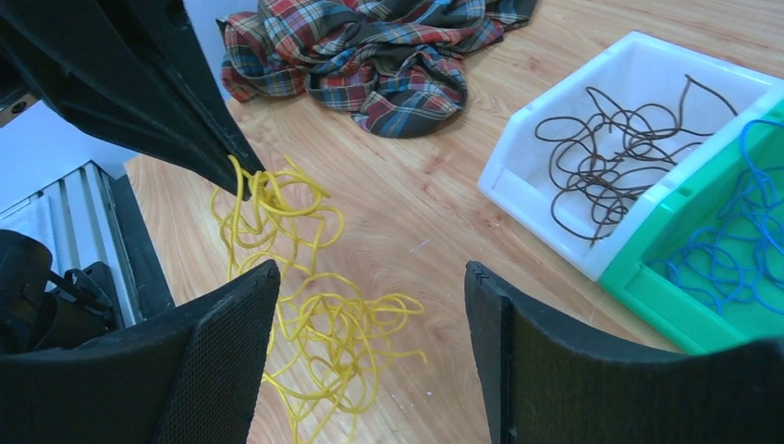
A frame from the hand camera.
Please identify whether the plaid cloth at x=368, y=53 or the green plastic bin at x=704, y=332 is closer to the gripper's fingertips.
green plastic bin
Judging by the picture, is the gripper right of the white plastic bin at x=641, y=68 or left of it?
left
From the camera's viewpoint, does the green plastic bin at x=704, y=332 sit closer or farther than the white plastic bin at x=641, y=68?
closer
